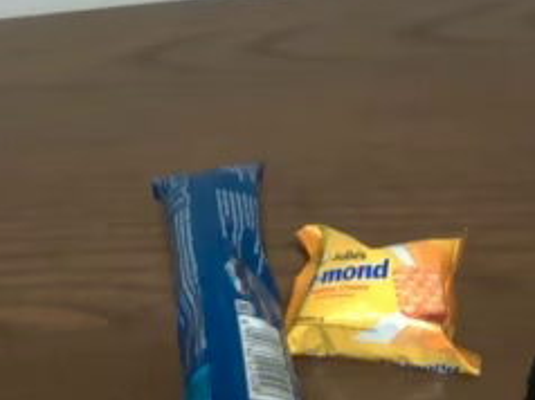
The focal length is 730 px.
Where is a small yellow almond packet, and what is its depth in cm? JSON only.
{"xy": [372, 300], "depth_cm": 27.8}
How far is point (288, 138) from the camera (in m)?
0.423
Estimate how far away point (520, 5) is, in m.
0.535
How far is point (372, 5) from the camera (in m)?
0.563
